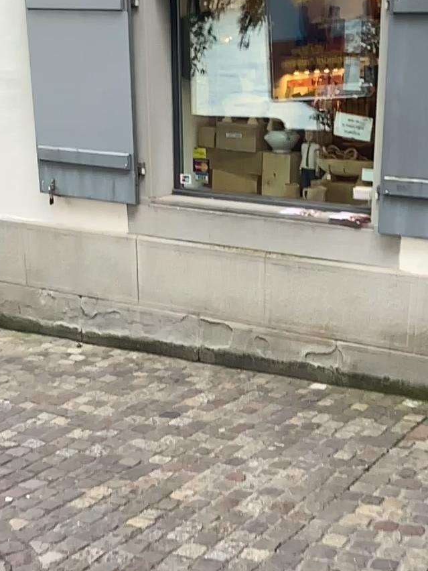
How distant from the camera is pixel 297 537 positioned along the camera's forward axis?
11.9ft

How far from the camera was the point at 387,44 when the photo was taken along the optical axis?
4912mm

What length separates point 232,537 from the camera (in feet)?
12.0

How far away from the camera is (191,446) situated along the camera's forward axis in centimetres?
453

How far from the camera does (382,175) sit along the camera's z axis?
5052mm

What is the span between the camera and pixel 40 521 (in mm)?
3867

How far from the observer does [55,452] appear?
4.55 meters
